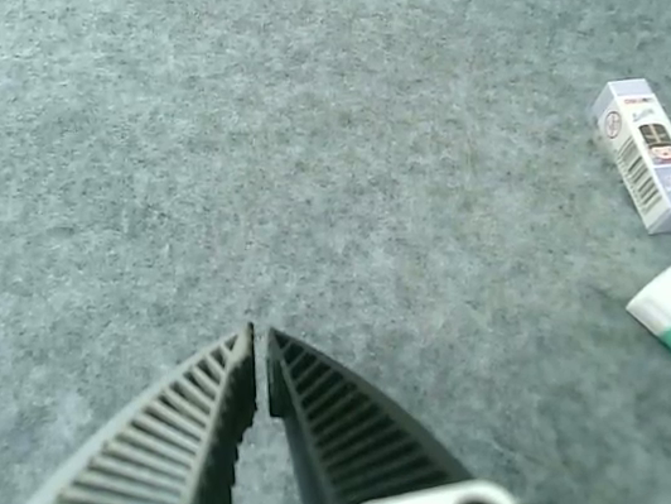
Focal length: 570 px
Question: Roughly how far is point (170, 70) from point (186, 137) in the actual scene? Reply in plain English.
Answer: Just about 3.9 centimeters.

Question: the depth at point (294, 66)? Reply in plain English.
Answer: Point (294, 66) sits about 24.6 centimeters away.

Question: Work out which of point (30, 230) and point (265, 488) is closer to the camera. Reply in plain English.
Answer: Point (265, 488) is the nearer one.

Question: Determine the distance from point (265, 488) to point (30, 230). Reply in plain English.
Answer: Roughly 12.3 centimeters.

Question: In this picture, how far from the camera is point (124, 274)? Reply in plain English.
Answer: It's roughly 19.5 centimeters from the lens.

